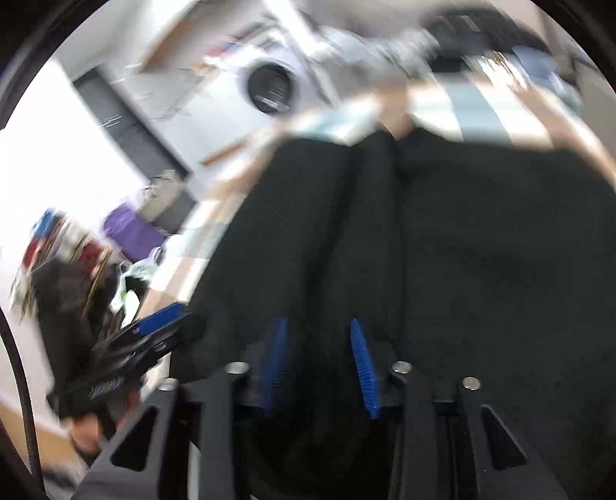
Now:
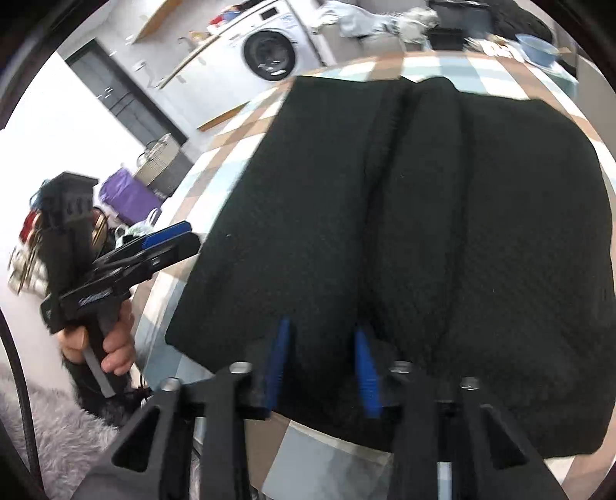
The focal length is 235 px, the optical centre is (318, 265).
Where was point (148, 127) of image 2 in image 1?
[152, 160]
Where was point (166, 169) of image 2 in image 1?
[169, 207]
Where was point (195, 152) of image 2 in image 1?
[197, 187]
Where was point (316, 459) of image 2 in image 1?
out of view
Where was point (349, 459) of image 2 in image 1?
out of view
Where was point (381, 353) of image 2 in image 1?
on the gripper
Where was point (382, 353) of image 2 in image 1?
on the gripper
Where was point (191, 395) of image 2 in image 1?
on the gripper
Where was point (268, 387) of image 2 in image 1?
on the gripper
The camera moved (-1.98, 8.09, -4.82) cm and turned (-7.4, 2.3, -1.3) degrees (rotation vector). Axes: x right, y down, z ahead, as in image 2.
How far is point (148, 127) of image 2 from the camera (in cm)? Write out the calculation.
In image 1: (152, 160)
Lens distortion: too large to triangulate
Depth ~ 208.1 cm
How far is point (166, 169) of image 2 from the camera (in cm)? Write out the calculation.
In image 1: (169, 207)
Lens distortion: too large to triangulate
Depth ~ 128.4 cm
